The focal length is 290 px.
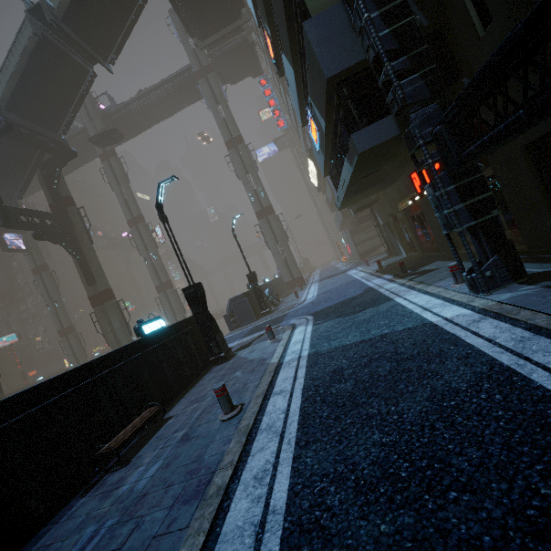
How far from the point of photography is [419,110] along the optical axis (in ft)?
19.5

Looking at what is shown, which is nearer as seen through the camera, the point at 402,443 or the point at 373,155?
the point at 402,443

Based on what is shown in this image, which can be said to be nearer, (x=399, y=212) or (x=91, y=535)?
(x=91, y=535)

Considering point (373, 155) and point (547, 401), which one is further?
point (373, 155)

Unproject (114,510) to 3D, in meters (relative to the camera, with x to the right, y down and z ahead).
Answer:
(-2.22, 3.24, 4.06)

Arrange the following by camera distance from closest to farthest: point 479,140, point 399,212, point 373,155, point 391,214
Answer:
1. point 479,140
2. point 373,155
3. point 399,212
4. point 391,214

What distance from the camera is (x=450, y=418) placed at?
3034 mm

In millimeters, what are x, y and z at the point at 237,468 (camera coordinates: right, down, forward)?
(-492, 2520, 3826)

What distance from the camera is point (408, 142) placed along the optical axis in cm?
629

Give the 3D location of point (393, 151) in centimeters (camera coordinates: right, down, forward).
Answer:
(342, -358, 840)

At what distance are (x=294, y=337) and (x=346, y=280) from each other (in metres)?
10.8

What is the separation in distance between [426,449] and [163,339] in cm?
817

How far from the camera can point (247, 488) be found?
10.9ft

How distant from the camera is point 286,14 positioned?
8.57m

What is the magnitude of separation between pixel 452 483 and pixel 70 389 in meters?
6.53

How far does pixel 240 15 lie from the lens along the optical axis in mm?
27659

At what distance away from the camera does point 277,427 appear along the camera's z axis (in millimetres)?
4374

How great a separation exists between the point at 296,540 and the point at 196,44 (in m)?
38.1

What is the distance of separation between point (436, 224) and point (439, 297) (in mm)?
5969

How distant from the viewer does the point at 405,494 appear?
2401 millimetres

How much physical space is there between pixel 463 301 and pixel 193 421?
6.20m

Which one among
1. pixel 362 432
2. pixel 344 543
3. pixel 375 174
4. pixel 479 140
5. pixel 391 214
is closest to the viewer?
pixel 344 543

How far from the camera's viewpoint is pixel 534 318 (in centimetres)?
422
